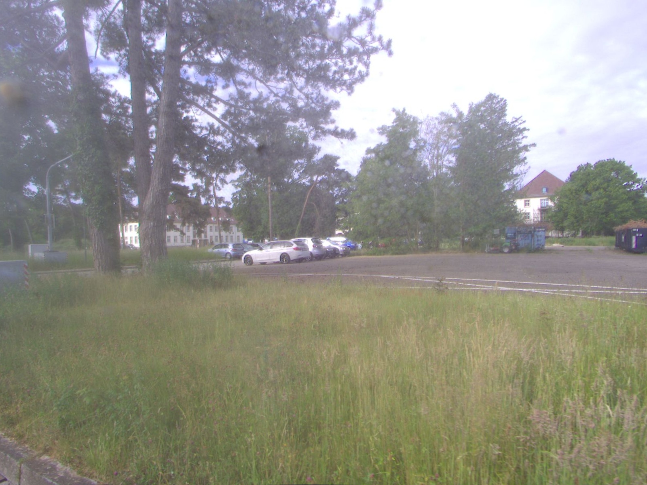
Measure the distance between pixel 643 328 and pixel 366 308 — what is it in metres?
3.33

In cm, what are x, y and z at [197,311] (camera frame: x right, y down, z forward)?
(-214, 113, 666)

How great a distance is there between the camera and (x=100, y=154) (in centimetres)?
1113

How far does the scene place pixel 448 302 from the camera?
19.9ft

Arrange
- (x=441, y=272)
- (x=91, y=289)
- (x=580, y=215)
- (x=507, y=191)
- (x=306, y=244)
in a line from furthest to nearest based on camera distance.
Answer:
(x=580, y=215) → (x=507, y=191) → (x=306, y=244) → (x=441, y=272) → (x=91, y=289)

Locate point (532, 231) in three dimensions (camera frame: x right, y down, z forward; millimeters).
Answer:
(14344, -682, 27871)

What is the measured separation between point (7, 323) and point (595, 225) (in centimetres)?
7544

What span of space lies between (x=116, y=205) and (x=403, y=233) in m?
19.9

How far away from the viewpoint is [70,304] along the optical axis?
7.48 meters

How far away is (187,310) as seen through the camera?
6.59 m

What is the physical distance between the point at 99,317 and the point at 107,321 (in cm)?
30

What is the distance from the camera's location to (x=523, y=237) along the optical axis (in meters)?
28.2

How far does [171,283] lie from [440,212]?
20714 mm

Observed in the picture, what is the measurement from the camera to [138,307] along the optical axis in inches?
262

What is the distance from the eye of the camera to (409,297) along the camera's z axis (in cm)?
649

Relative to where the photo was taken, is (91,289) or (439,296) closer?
(439,296)

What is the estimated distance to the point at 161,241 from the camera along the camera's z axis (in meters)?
11.6

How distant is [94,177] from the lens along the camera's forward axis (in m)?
11.1

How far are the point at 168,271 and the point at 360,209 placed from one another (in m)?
21.1

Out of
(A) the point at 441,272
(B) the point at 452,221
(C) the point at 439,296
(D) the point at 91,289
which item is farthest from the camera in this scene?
(B) the point at 452,221

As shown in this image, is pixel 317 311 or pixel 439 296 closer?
pixel 317 311

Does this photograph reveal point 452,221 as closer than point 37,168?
Yes

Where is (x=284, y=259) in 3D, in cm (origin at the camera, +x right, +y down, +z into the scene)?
(-241, 102, 2419)
